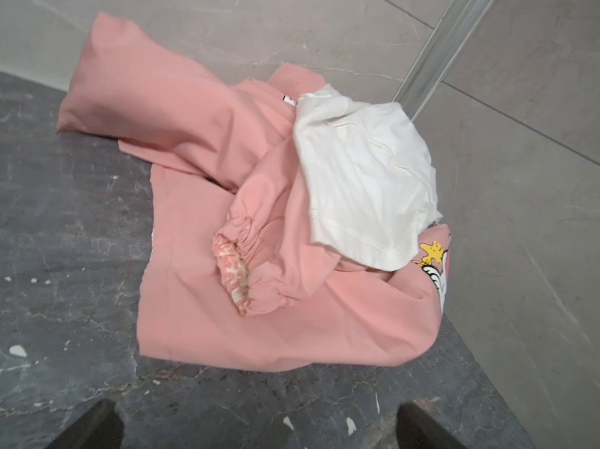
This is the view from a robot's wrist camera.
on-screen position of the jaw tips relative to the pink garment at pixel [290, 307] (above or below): Below.
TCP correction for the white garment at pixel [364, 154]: 0.100 m to the right, then 0.045 m up.
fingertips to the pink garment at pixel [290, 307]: 0.100 m.
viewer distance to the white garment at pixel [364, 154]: 0.260 m.
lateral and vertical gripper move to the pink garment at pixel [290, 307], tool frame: 0.023 m to the right, then 0.030 m down.
